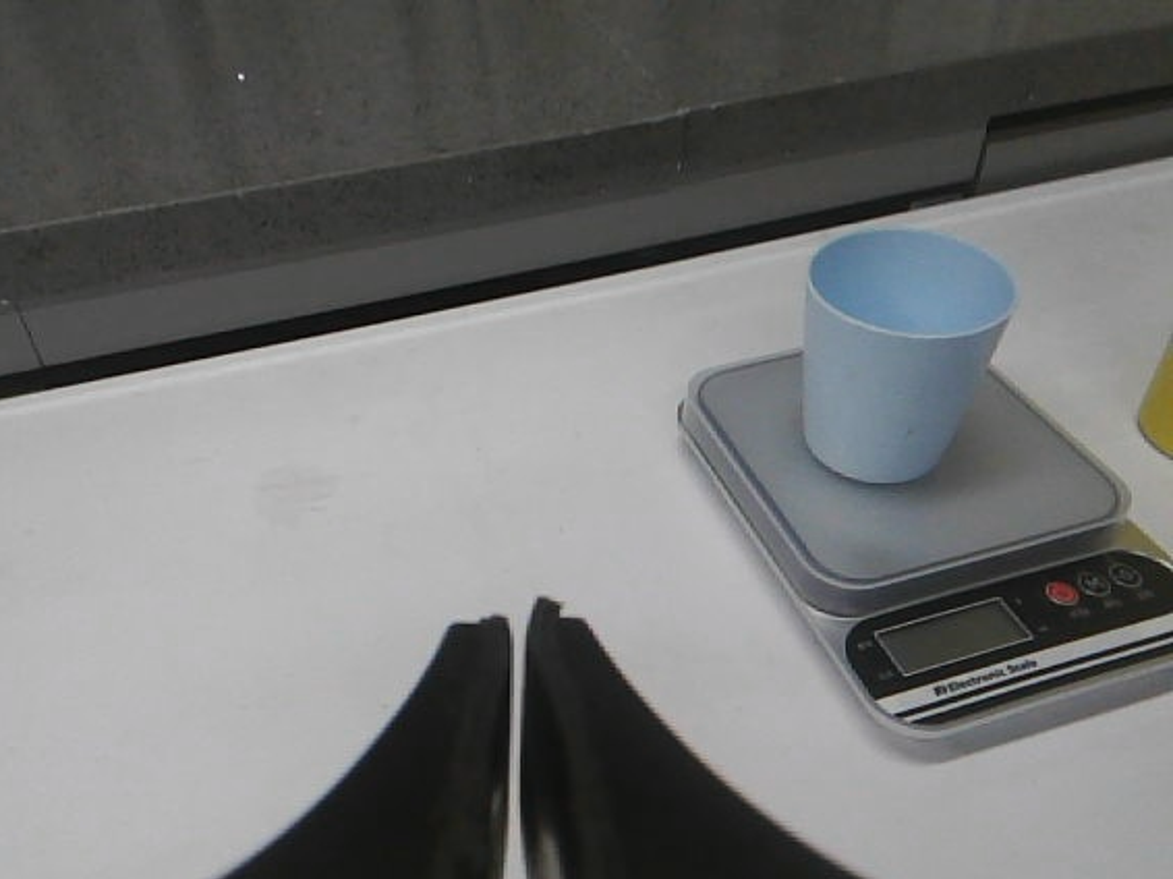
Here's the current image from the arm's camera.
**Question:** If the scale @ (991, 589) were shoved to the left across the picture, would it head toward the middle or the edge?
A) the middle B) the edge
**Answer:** A)

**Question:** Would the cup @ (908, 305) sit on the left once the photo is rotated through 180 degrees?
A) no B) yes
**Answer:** B)

